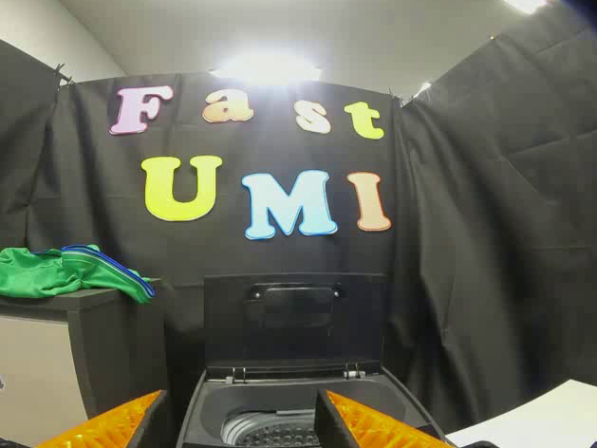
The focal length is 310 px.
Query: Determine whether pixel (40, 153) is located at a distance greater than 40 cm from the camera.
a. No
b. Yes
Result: b
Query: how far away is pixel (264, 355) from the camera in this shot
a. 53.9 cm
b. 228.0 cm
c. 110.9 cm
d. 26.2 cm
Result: a
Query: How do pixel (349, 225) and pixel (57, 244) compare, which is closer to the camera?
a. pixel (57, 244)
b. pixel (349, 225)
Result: a
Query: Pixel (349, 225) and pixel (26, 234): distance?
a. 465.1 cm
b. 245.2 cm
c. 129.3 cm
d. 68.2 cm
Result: c
